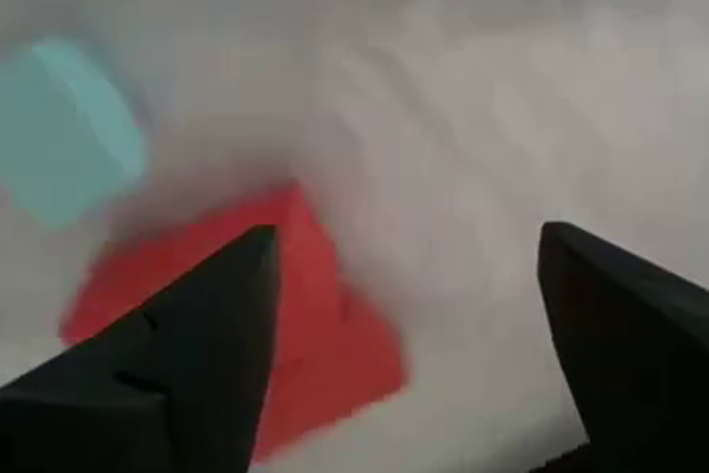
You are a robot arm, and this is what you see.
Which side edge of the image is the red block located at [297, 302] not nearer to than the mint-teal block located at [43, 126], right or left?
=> left
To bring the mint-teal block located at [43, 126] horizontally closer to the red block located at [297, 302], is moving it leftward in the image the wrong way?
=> yes
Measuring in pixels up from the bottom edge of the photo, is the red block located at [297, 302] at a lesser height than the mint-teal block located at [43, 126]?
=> yes
